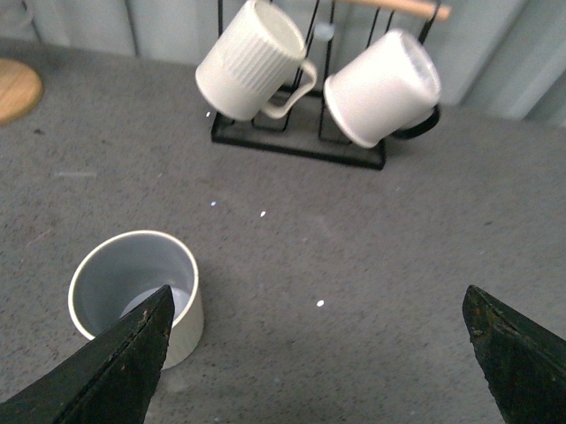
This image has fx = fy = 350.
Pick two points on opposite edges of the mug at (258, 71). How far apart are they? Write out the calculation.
Actual size ≈ 11.9 cm
Opposite edges: (226, 116), (294, 24)
Size in the image = √((294 - 226)² + (116 - 24)²) = 114 px
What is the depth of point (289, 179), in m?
0.424
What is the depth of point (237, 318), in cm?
32.1
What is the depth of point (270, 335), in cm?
31.6
